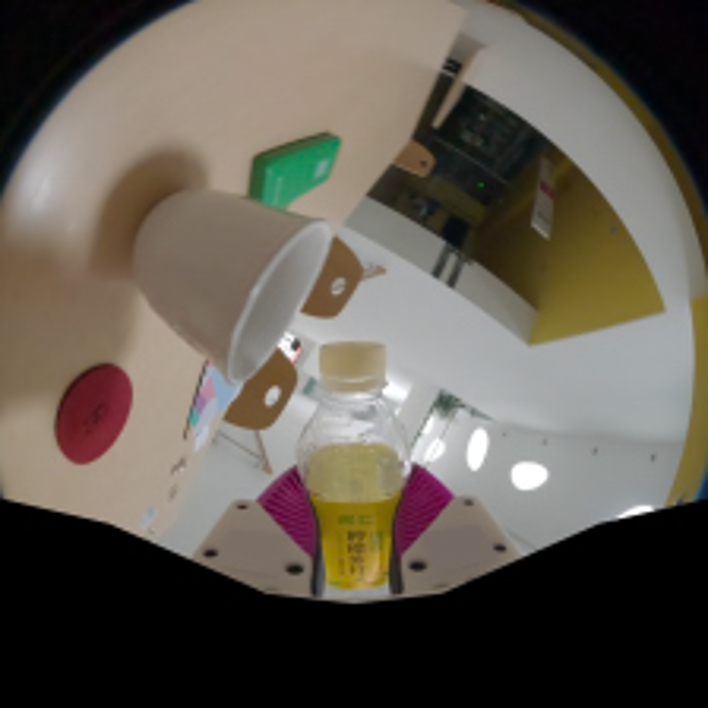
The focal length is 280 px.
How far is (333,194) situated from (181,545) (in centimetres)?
224.4

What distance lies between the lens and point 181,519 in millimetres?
1611

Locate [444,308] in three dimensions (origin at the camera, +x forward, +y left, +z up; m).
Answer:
(3.958, -1.341, 0.670)

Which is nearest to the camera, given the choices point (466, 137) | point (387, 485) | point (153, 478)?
point (387, 485)

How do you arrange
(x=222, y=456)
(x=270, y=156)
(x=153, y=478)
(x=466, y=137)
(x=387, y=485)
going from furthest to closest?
1. (x=466, y=137)
2. (x=222, y=456)
3. (x=153, y=478)
4. (x=270, y=156)
5. (x=387, y=485)

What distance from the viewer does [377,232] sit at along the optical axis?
3498 mm

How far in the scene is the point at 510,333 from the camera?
3.554 m

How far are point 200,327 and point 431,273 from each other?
3.715 m

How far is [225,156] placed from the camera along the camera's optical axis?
135 mm

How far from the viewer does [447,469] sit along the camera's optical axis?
7.161 metres

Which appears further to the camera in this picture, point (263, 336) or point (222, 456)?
point (222, 456)

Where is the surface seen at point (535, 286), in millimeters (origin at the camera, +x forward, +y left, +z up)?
(3930, -3136, 1157)

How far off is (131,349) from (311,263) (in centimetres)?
14.7

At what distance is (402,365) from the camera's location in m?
6.994

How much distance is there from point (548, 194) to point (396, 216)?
2768 millimetres

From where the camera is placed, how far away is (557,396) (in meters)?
4.123

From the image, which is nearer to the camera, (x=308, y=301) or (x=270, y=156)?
(x=270, y=156)

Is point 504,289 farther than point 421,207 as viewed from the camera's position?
No

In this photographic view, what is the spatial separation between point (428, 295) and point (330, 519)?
159.11 inches

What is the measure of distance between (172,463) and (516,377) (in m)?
5.275

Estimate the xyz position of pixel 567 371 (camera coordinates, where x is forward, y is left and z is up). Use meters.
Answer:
(3.380, -3.354, -0.290)

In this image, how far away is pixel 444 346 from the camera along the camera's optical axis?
194.51 inches

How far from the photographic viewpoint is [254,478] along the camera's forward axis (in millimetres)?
3166
